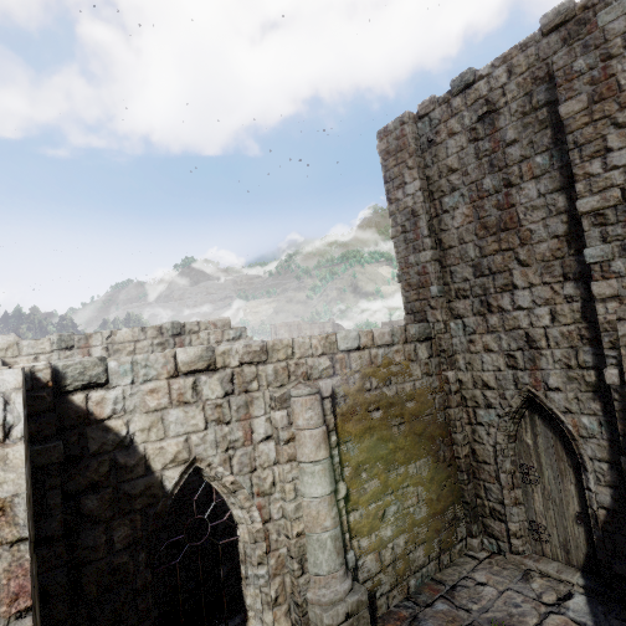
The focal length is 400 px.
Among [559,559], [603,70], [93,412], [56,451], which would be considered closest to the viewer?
[56,451]

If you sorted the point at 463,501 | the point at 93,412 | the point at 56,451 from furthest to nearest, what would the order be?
the point at 463,501 → the point at 93,412 → the point at 56,451

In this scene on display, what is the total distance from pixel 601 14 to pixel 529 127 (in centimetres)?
216

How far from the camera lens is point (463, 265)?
33.7ft

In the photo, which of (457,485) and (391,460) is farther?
(457,485)

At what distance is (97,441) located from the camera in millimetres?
6014

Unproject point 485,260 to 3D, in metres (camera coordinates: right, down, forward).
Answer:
(4.32, -1.33, 9.76)

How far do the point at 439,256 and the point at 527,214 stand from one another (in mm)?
2582

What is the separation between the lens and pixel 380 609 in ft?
27.9

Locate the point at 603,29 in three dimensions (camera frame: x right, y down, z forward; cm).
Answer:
(540, -528, 704)

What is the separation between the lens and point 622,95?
6881mm

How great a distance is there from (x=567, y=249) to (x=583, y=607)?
7.22m

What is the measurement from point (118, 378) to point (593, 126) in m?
9.56

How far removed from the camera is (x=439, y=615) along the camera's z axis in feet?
27.0

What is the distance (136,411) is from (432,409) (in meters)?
7.15

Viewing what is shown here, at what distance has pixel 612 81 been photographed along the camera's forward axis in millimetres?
6982

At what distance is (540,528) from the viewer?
372 inches

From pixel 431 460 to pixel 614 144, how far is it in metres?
7.86

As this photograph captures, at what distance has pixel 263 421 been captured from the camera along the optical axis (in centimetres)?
754

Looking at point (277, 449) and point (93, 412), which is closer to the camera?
point (93, 412)

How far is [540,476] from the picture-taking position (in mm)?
9330

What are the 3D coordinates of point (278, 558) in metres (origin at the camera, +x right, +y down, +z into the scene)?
(-0.61, 4.45, 7.37)
